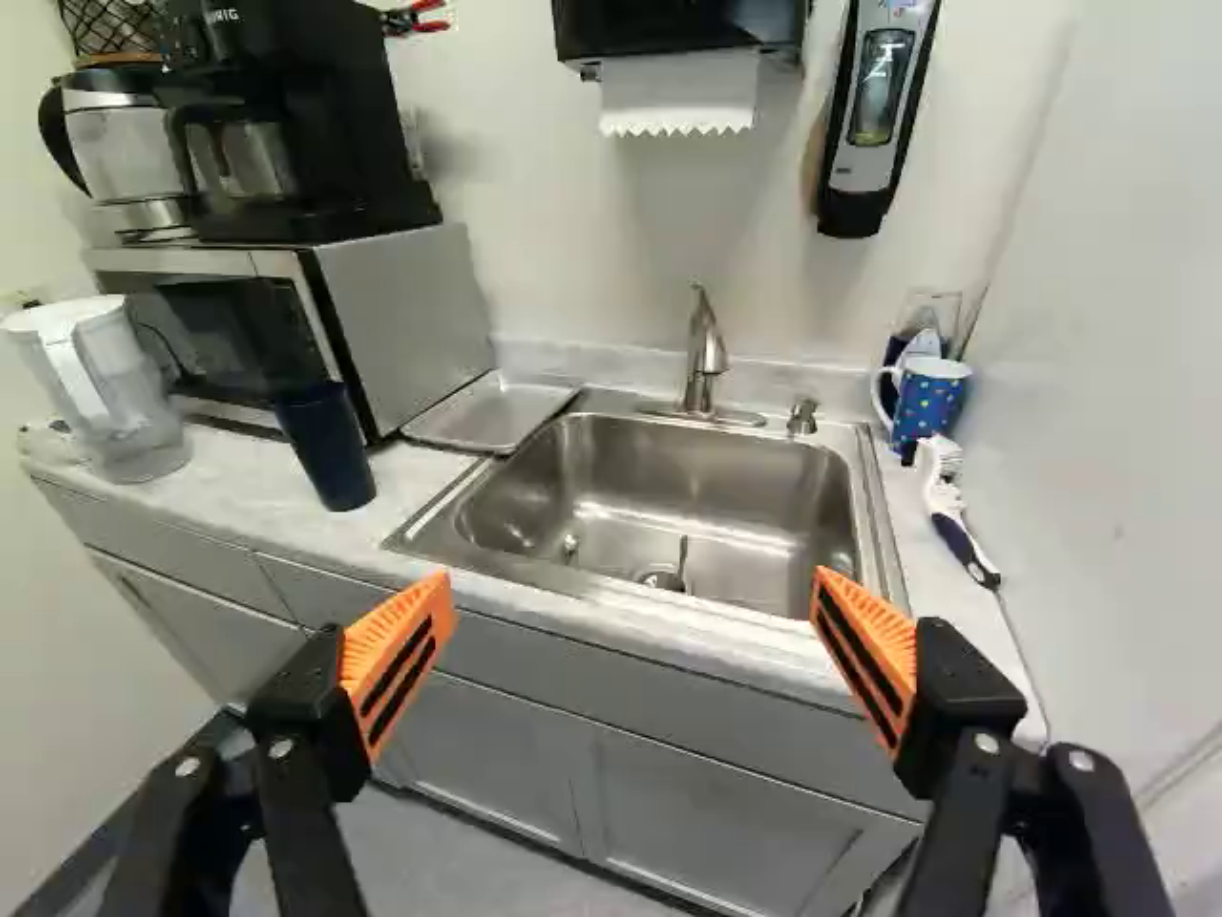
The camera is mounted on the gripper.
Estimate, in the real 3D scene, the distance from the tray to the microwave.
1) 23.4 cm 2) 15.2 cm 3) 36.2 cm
1) 23.4 cm

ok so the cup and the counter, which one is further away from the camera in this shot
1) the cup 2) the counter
2) the counter

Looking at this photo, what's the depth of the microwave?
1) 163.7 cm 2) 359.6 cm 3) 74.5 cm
3) 74.5 cm

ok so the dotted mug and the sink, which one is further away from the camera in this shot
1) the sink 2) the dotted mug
1) the sink

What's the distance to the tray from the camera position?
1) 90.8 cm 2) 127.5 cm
1) 90.8 cm

